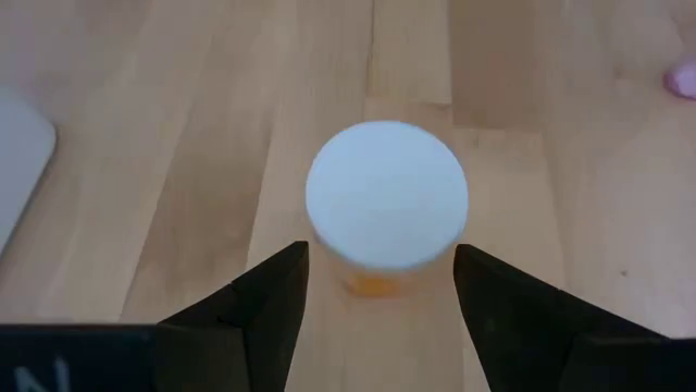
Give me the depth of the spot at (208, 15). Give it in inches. ~8.6 in
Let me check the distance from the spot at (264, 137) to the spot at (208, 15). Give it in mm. ~101 mm
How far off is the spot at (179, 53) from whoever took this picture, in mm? ~206 mm
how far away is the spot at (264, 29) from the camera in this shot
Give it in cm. ~21.4 cm
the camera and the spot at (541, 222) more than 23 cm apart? No
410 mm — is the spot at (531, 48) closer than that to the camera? Yes
